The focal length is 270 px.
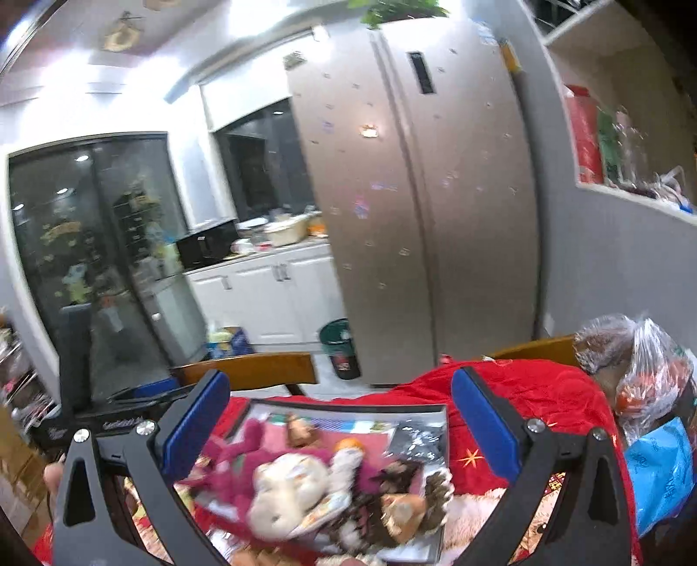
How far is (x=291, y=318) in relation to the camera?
1847mm

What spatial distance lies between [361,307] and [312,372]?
27.51 inches

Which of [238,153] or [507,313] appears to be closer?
[507,313]

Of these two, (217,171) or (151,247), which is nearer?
(151,247)

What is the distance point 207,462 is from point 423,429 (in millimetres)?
298

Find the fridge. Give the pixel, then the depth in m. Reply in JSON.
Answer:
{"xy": [418, 209], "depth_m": 0.968}

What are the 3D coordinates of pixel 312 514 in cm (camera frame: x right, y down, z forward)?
(-2.7, 20.8, 18.3)

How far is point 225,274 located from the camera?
180.7 centimetres

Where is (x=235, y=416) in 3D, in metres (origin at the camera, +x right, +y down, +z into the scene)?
(-0.197, 0.232, 0.427)

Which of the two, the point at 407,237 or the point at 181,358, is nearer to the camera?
the point at 407,237

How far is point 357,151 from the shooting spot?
3.014 ft

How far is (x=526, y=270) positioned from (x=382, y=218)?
65.9 cm

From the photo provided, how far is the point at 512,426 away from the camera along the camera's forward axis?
6.3 centimetres

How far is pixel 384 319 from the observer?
1212mm

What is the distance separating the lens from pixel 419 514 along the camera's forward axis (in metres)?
0.172

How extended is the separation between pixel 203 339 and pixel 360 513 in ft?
7.843

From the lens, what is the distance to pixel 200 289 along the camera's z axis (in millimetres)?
1920

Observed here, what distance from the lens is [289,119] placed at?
1.680 meters
